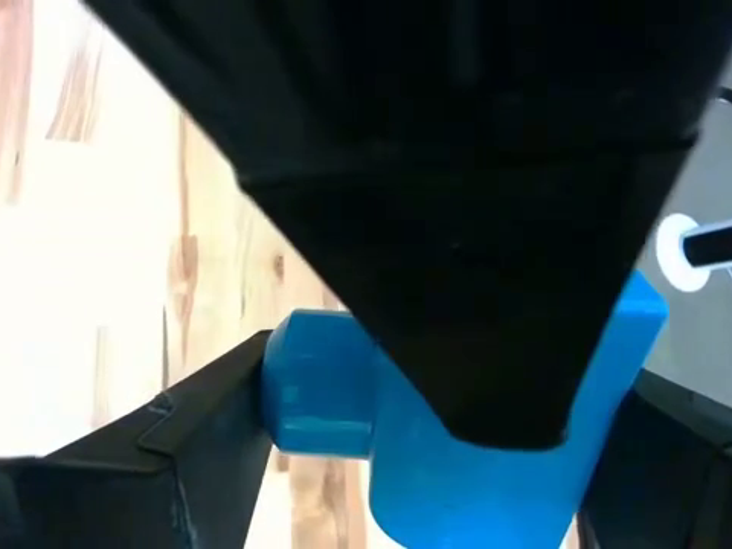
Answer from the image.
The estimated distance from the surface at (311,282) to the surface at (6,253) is 21 centimeters.
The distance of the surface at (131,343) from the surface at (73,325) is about 4 centimeters.
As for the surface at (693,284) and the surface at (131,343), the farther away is the surface at (693,284).
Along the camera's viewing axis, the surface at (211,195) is 38 centimeters out.
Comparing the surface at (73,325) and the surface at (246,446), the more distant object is the surface at (73,325).
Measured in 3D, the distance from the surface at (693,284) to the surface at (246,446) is 218 centimeters.
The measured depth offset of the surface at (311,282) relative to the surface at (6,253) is 8 centimeters.
